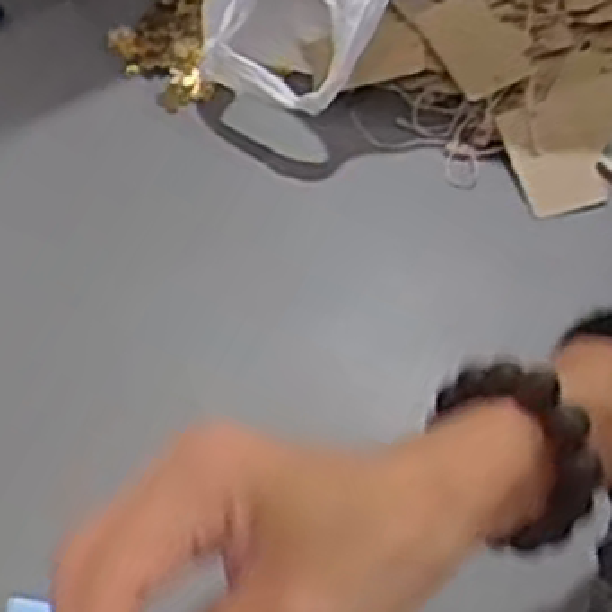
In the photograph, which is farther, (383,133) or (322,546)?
(383,133)

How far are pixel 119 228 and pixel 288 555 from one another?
359 mm

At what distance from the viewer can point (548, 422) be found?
1.330ft

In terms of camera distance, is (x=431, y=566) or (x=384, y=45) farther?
(x=384, y=45)

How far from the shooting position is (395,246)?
668 millimetres

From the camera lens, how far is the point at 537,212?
25.96 inches

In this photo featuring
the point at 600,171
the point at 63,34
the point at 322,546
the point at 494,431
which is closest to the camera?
the point at 322,546

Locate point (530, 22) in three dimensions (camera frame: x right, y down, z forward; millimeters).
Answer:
(127, -161, 710)

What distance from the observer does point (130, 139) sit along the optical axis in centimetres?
69.4

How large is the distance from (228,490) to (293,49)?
0.42m

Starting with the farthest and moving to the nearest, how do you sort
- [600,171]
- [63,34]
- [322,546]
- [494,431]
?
[63,34] > [600,171] > [494,431] > [322,546]

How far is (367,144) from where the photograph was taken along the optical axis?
2.256 ft

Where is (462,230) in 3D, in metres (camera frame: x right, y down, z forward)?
(0.083, -0.040, 0.665)

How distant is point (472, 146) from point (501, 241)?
0.06 metres

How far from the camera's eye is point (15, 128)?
2.324 ft

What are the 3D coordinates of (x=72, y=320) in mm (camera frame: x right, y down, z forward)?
(-126, 8, 668)

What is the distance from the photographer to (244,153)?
0.69m

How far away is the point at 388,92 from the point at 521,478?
34.9cm

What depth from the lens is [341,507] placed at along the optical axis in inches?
14.51

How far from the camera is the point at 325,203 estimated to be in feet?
2.22

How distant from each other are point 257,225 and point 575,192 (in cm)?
16.9

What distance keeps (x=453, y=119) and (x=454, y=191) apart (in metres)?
0.04
